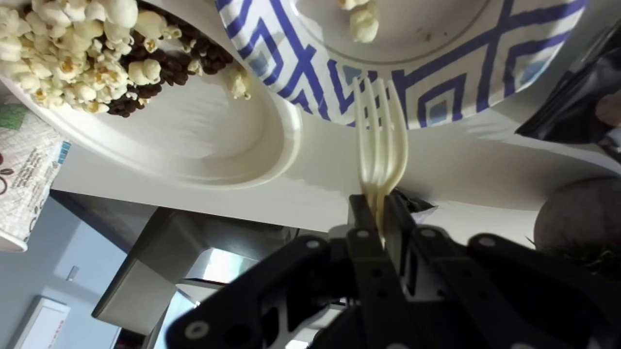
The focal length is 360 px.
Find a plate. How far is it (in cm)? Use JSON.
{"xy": [462, 51], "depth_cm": 18.1}
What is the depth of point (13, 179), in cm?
27.3
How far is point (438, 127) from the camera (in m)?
0.253
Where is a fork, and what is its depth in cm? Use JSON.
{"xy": [382, 139], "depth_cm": 16.9}
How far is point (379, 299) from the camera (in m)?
0.087
